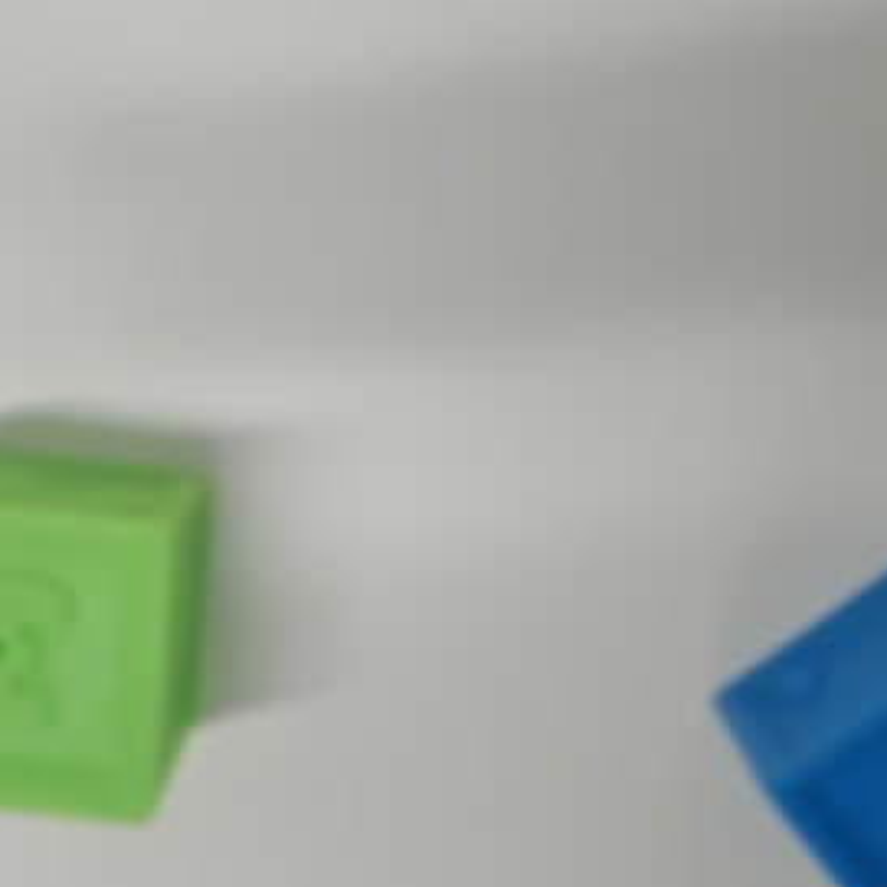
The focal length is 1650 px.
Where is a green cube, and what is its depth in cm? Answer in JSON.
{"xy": [31, 587], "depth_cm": 28.5}
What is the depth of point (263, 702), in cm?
34.0
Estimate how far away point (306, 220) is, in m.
0.316
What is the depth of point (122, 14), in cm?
30.8
